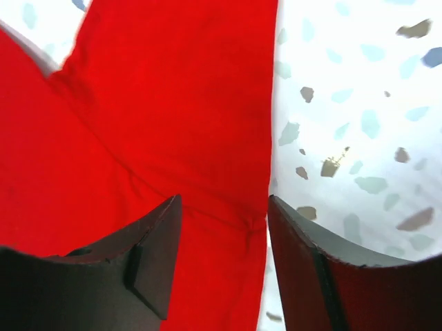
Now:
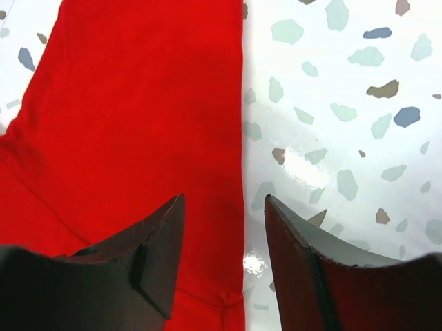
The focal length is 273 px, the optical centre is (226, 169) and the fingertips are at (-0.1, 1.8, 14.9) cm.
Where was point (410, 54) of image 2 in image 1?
out of view
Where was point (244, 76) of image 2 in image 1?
[278, 15]
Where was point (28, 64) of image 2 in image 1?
[79, 4]
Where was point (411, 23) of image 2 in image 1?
out of view
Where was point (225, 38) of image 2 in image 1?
out of view
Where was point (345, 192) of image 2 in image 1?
[368, 130]
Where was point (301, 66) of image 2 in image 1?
[334, 6]
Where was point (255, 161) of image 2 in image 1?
[284, 98]
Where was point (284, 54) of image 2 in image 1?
out of view
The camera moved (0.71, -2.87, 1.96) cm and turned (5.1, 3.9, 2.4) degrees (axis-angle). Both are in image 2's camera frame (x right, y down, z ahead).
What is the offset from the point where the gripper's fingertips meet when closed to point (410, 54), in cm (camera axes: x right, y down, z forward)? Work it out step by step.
Same point in image 1: out of view, so can't triangulate
Estimated depth ≈ 16.3 cm
Right of the camera ≈ 11.2 cm
Down from the camera ≈ -7.0 cm
From the fingertips = (right, down, depth) - fingertips = (11.2, -7.0, 16.3) - (-0.1, 1.8, 14.9) = (11.3, -8.8, 1.4) cm
Between the fingers? no
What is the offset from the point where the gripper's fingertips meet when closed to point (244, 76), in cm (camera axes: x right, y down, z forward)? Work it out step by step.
Same point in image 1: (278, 15)
Lens distortion: small
Without the rotation = (278, 15) rotated by (-5.1, -3.9, -2.4) degrees = (251, 45)
Disparity in y = 45 - 76 = -31 px
Pixels from centre = 45 - 169 = -124 px
Depth = (focal length × move down - pixels from centre × move ahead) / disparity = (273 × (-2.87) - (-124) × 1.96) / (-31) = (-783.51 - (-243.04)) / (-31) = -540.47 / (-31) = 17.4 cm
Right of the camera = (x - centre x) × depth / focal length = (244 - 226) × 17.4 / 273 = 1.1 cm
Down from the camera = (y - centre y) × depth / focal length = (76 - 169) × 17.4 / 273 = -5.9 cm
From the fingertips = (right, down, depth) - fingertips = (1.1, -5.9, 17.4) - (-0.1, 1.8, 14.9) = (1.2, -7.7, 2.5) cm
Between the fingers? no
